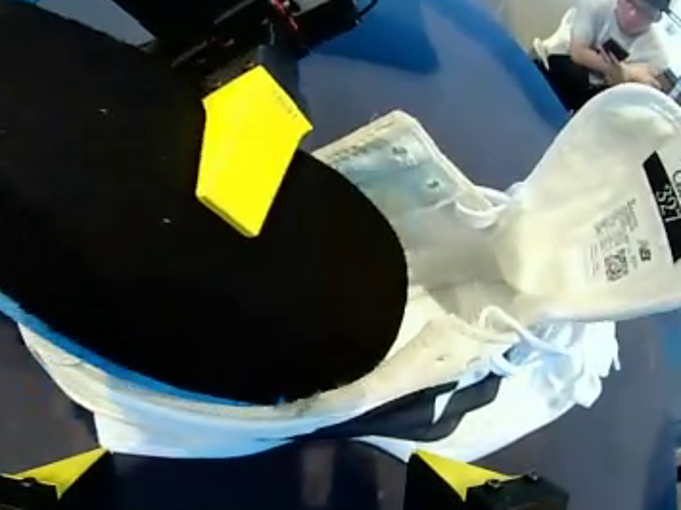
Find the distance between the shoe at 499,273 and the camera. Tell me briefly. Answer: About 15.4cm.
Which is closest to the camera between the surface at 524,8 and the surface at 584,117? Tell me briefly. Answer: That's the surface at 584,117.
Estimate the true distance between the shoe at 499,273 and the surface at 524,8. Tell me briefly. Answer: I'd say 229.8cm.
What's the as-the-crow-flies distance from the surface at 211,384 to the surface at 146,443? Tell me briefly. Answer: It comes to 10.1cm.
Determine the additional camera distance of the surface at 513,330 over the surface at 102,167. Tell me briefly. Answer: 5.3cm more distance.
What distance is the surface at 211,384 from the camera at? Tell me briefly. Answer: The surface at 211,384 sits about 7.5cm away.
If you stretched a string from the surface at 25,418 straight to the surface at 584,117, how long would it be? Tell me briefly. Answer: The distance is about 26.0cm.
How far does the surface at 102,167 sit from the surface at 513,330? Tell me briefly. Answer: Around 12.0cm, point to point.
